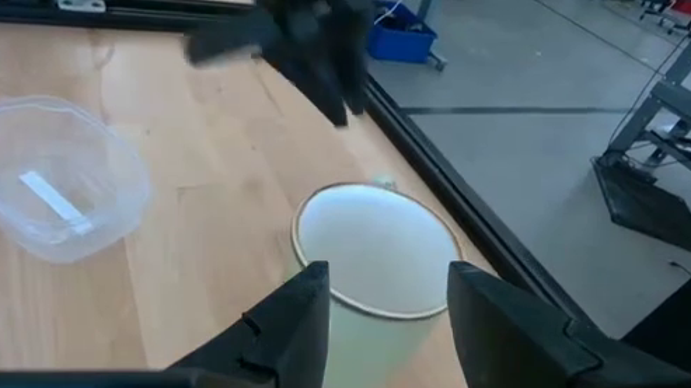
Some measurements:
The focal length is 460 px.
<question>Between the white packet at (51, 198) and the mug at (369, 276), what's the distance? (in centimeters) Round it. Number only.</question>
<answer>27</answer>
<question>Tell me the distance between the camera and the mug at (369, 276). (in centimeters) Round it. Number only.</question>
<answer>21</answer>
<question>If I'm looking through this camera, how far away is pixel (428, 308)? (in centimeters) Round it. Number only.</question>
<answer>21</answer>
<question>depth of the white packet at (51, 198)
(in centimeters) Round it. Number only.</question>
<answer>34</answer>
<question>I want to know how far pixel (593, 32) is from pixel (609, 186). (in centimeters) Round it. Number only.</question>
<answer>321</answer>
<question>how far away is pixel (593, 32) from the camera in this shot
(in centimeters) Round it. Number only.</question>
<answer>482</answer>
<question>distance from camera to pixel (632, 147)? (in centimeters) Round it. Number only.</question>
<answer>262</answer>
